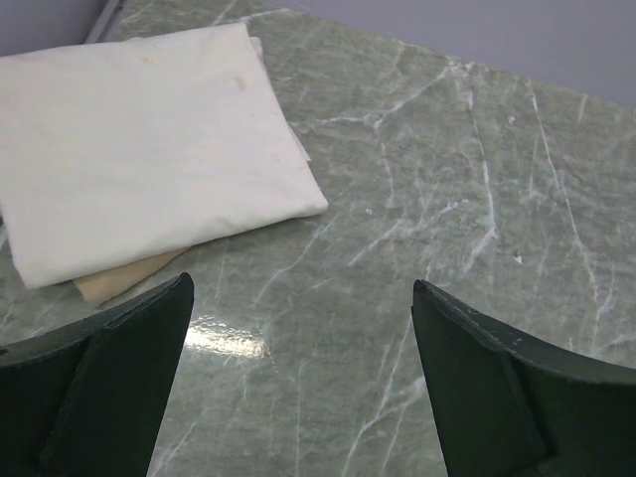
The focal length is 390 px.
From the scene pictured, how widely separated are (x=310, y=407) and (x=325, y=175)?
23.4cm

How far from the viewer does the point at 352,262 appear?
15.41 inches

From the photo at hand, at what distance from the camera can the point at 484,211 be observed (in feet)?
1.461

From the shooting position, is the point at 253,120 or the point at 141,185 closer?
the point at 141,185

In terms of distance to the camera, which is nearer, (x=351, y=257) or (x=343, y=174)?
(x=351, y=257)

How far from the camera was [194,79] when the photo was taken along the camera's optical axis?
0.377m

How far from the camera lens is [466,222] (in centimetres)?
43.5

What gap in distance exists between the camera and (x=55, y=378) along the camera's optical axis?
0.072m

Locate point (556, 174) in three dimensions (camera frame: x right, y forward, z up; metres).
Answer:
(0.304, 0.488, 0.084)

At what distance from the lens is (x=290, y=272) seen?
0.376 metres

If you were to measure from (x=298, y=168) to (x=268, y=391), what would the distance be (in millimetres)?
203

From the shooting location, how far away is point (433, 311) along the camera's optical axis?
123 mm

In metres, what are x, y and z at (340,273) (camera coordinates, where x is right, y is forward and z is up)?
(0.023, 0.385, -0.032)

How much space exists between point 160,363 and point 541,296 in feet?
1.368

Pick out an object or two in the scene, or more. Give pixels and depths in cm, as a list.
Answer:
- tan folded cloth [119,281]: 32.5 cm
- folded cream t-shirt [149,140]: 34.3 cm

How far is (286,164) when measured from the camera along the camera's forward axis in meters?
0.370

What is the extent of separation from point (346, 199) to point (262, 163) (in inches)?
4.04

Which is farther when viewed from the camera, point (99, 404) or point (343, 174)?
point (343, 174)
